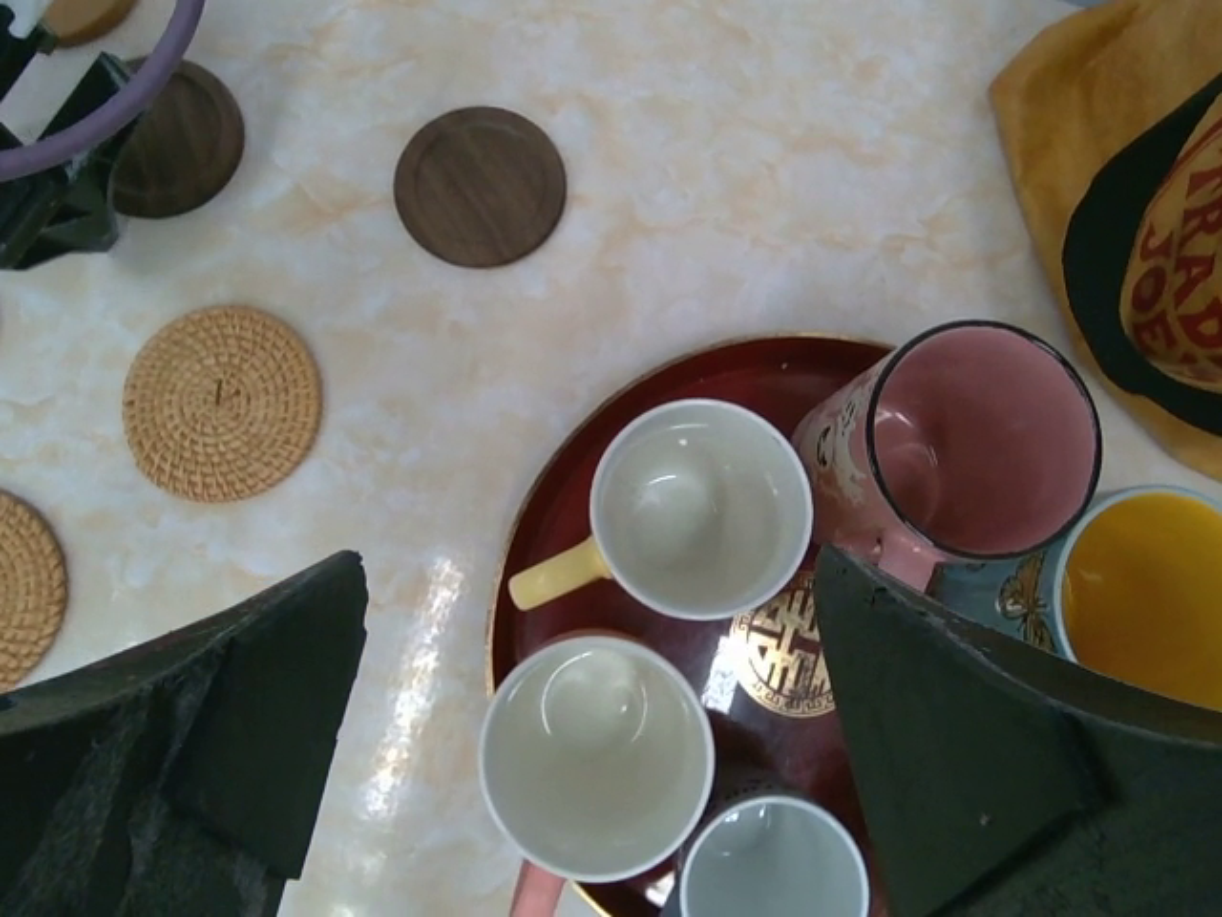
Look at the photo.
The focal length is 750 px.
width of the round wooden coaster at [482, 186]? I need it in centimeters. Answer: 9
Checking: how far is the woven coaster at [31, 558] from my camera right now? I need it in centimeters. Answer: 36
